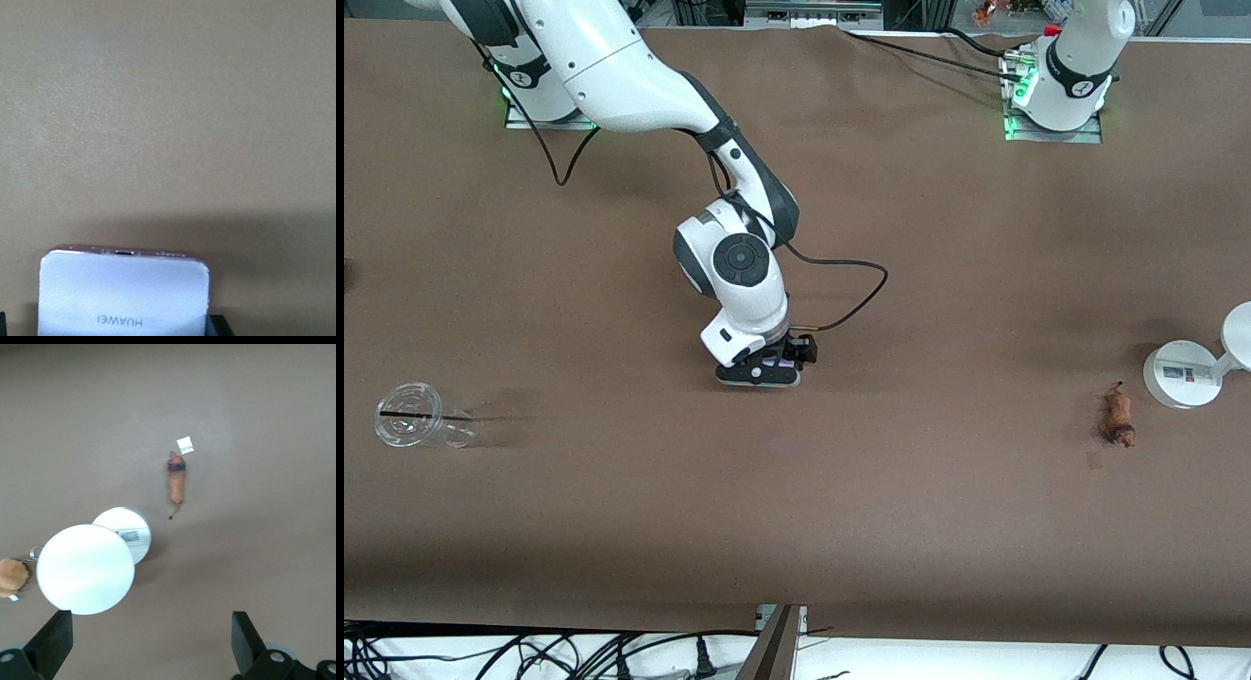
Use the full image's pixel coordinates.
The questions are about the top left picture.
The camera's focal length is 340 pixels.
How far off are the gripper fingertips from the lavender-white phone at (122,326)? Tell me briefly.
Around 0.8 inches, I'd say.
